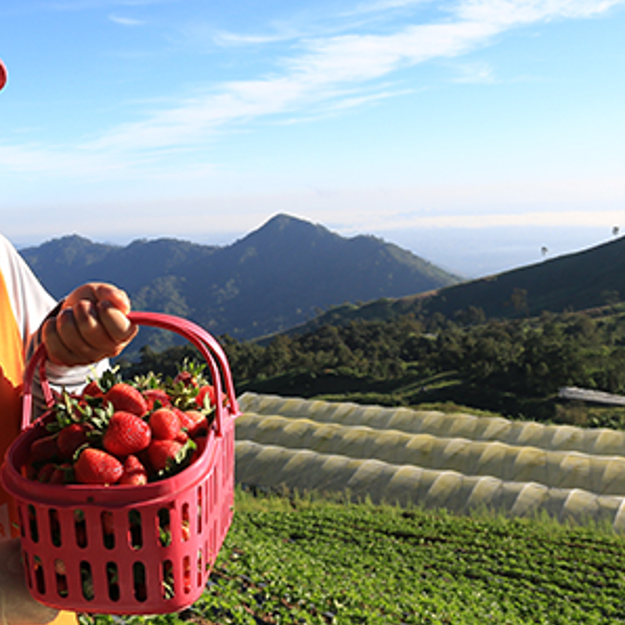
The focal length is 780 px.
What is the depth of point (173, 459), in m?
1.370
